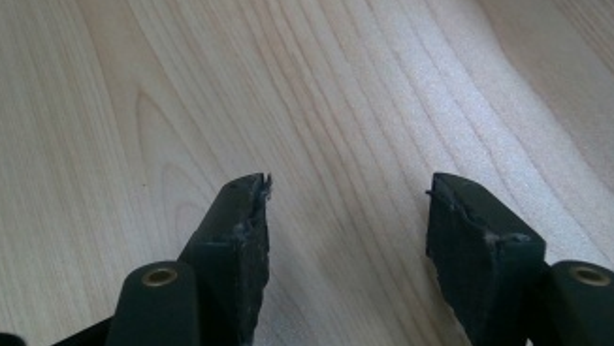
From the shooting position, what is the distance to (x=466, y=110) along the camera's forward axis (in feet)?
0.389

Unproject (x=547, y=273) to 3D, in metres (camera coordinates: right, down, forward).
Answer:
(0.040, 0.017, 0.067)

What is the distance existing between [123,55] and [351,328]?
0.129 m

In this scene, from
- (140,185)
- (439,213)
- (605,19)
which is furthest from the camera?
(140,185)

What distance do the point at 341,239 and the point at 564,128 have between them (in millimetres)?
69

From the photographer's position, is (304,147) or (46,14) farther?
(46,14)

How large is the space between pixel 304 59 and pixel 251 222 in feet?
0.243

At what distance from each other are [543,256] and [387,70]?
0.255 ft

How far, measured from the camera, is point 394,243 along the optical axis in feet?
0.381

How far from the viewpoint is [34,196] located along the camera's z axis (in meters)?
0.155

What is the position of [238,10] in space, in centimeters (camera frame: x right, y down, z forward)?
(-2.4, -5.8, 14.8)

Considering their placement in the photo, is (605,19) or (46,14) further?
(46,14)

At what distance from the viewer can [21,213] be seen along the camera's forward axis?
6.12 inches

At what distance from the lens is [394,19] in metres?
0.130

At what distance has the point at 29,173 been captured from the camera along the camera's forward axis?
158 millimetres

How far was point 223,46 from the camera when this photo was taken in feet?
0.479

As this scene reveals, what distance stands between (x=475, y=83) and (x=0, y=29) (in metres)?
0.195

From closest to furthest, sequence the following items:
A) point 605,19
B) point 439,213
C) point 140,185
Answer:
1. point 439,213
2. point 605,19
3. point 140,185

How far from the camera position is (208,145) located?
0.139 metres

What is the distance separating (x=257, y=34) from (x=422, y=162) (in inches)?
2.84

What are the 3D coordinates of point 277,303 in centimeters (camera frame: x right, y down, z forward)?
(-0.9, 3.9, 12.1)

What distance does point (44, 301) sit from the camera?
14.4 cm

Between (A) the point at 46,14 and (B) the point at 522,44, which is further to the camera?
(A) the point at 46,14
